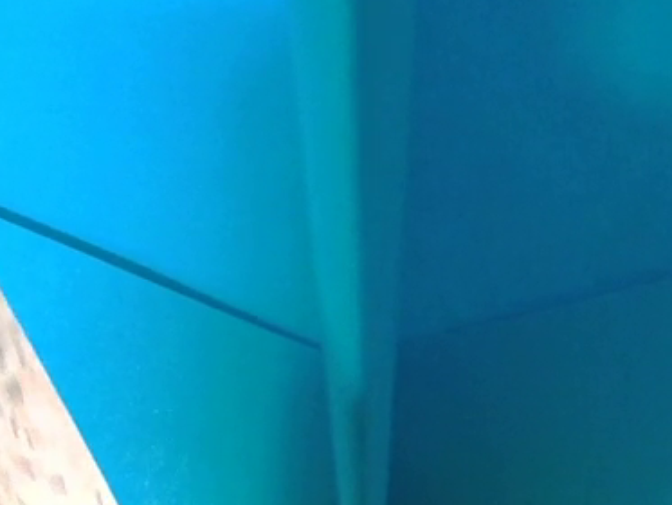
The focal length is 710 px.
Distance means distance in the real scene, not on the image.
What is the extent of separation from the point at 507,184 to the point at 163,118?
1.82 inches

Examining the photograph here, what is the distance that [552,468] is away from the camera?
0.085m

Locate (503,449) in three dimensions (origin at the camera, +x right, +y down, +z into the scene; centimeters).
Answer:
(2.1, 2.4, 8.5)

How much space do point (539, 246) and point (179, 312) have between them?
4.7cm

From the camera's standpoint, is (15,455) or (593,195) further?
(15,455)

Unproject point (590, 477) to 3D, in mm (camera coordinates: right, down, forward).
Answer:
(32, 28, 86)

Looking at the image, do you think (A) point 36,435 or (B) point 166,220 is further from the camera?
(A) point 36,435

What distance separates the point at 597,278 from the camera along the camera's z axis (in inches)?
3.32

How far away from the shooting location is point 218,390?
94 mm

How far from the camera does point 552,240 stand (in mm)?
85

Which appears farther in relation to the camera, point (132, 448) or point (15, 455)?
point (15, 455)

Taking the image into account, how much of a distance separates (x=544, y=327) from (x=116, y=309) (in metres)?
0.057

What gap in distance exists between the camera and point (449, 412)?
8.5 centimetres

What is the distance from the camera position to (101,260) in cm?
9.8

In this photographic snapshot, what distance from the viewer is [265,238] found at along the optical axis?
91 mm

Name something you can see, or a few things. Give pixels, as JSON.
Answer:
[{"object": "paper plane", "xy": [390, 201]}]

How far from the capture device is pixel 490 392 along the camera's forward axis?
8.5 centimetres
